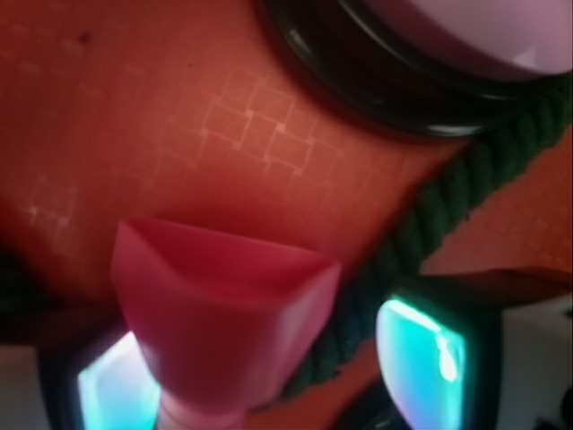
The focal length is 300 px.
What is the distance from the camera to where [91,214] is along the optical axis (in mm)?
69

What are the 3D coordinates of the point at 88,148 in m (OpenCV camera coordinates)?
(-0.043, -0.017, 0.067)

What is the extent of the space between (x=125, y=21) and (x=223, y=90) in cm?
2.8

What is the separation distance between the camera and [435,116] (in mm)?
65

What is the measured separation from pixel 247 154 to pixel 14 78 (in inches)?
2.30

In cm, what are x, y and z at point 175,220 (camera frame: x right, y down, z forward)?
(-2.4, 0.0, 7.2)

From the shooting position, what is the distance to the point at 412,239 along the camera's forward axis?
73 millimetres

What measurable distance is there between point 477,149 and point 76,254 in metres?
0.105

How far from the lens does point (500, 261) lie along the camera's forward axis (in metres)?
0.083

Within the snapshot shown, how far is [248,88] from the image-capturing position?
0.069 m

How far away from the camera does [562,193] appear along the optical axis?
0.082 m

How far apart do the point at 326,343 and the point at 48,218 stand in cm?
7.5

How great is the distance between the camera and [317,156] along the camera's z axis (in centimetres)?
7.3

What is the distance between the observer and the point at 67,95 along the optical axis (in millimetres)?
65

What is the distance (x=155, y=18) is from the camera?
0.213ft

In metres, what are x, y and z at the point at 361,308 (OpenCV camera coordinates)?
(0.022, 0.022, 0.074)

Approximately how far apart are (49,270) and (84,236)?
0.043 ft
